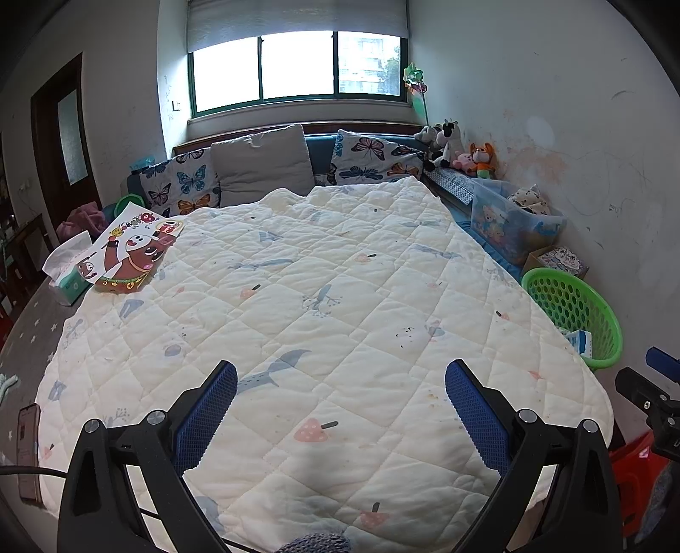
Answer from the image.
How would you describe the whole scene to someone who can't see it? A pale quilted cover with strawberry and whale-like prints fills the middle of a lived-in room, with butterfly-print cushions and a plain pillow behind it under a bright window. A colourful cartoon print and a tissue box sit on the left, while stuffed toys, a clear plastic bin and a green basket line the wall on the right. The two blue-padded jaws of a gripper reach in from the bottom.
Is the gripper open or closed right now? The gripper is open, with its two jaws spread well apart.
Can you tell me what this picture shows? It shows a room where a cream quilted cover with printed pictures is spread out in front of a gripper, with cushions, stuffed toys and a window behind it.
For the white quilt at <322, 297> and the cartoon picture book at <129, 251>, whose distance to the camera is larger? The cartoon picture book
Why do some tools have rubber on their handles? Rubber gives a better grip and makes the tool more comfortable to hold.
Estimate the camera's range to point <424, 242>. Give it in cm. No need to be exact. Approximately 44 centimeters
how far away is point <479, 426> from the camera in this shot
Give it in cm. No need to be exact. Approximately 7 centimeters
